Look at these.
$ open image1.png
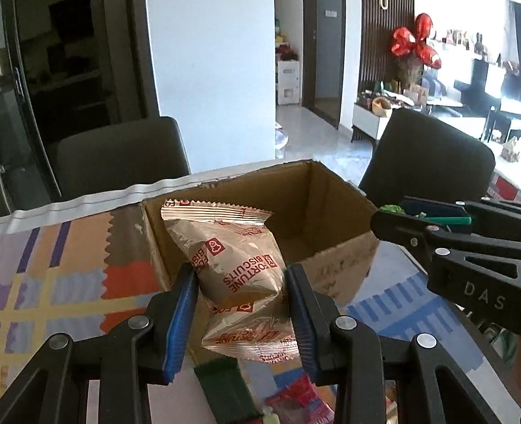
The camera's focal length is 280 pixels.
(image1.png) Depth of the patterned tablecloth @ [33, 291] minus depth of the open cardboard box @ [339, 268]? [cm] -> Roughly 7.7 centimeters.
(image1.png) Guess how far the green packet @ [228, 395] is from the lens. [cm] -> Roughly 25.7 centimeters.
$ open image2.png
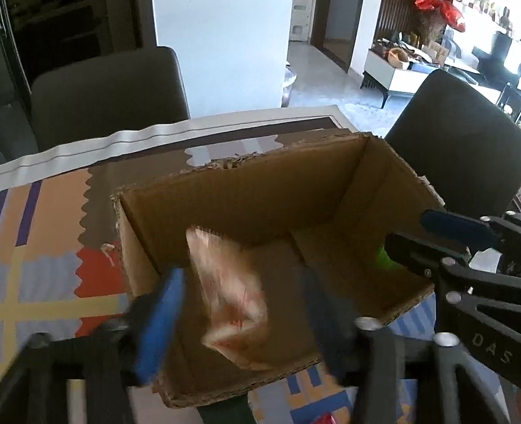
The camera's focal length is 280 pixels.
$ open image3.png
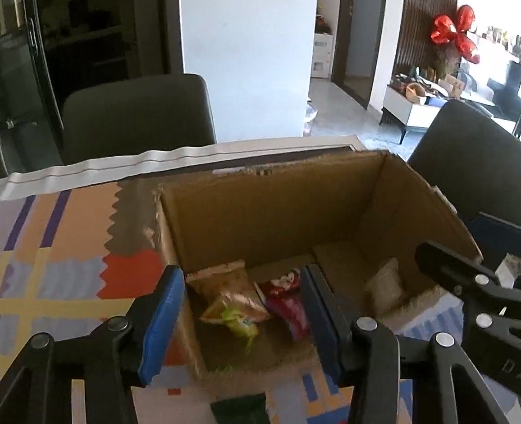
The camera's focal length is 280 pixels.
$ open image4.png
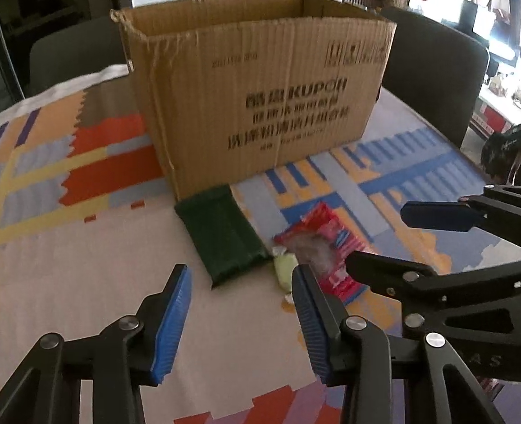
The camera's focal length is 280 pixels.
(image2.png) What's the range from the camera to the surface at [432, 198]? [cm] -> Roughly 20.0 centimeters.
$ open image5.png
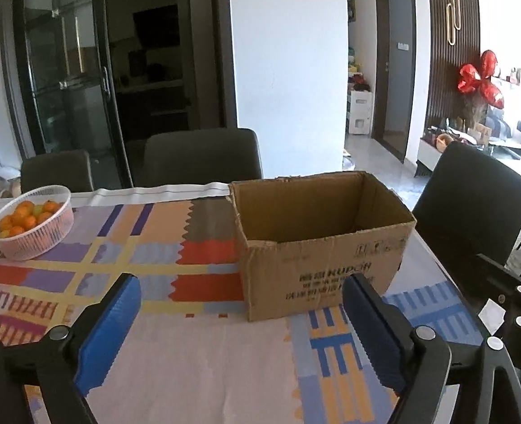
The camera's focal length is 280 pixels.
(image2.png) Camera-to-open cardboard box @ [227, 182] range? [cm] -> Roughly 21.4 centimeters.
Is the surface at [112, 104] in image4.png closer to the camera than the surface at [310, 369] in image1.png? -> No.
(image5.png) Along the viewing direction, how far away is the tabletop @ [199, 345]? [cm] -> Roughly 34.6 centimeters.
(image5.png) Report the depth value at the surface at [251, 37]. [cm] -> Roughly 117.3 centimeters.
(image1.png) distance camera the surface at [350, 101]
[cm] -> Roughly 247.1 centimeters.
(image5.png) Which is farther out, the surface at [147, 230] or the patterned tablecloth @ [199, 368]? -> The surface at [147, 230].
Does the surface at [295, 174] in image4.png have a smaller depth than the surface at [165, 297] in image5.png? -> Yes.
